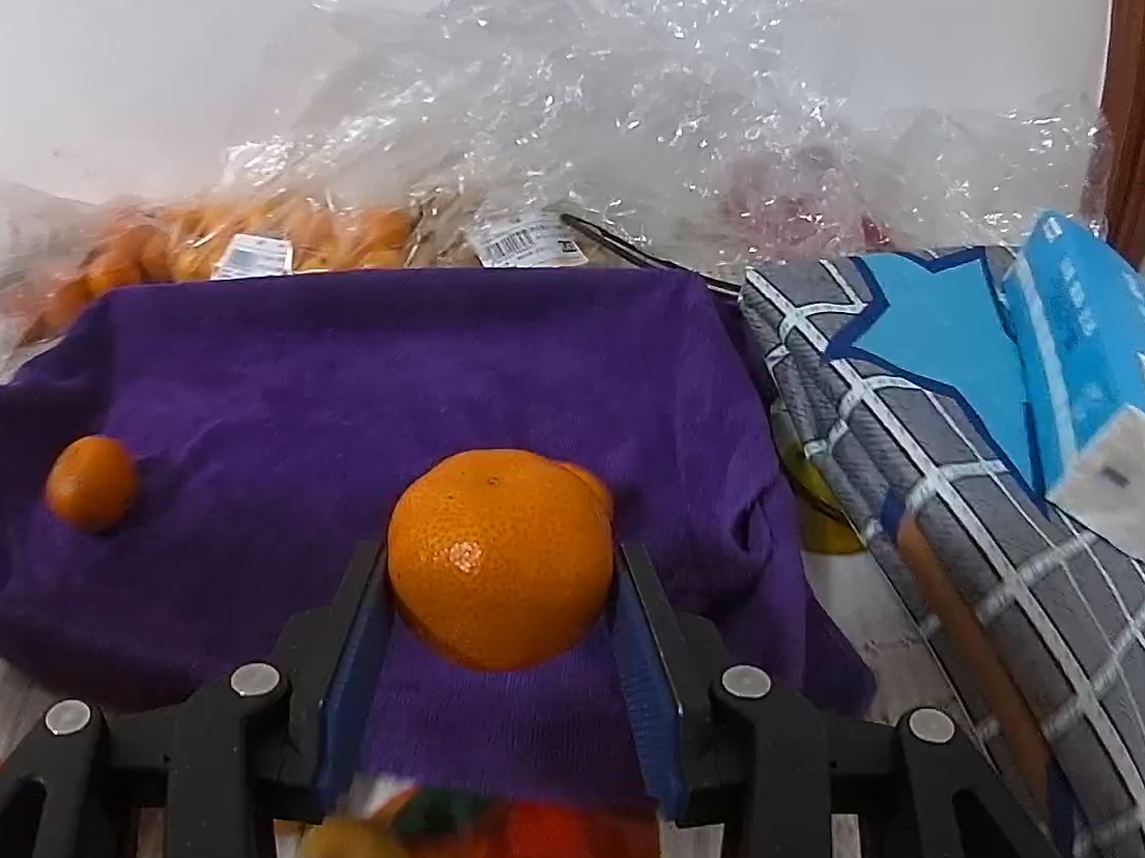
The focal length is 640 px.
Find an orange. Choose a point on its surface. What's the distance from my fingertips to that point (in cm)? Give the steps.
Where the fingertips would meet: pixel (505, 573), depth ≈ 12.9 cm
Orange: pixel (502, 555), depth ≈ 10.3 cm
Forward = object depth - fingertip depth = 10.3 - 12.9 = -2.6 cm
Right of the fingertips ≈ -0.1 cm
Down from the fingertips ≈ -1.0 cm
Straight-line distance = √(forward² + right² + down²) = √((-2.6)² + (-0.1)² + (-1.0)²) = 2.8 cm
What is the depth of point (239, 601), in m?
0.204
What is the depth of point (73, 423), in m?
0.272
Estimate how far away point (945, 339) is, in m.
0.226
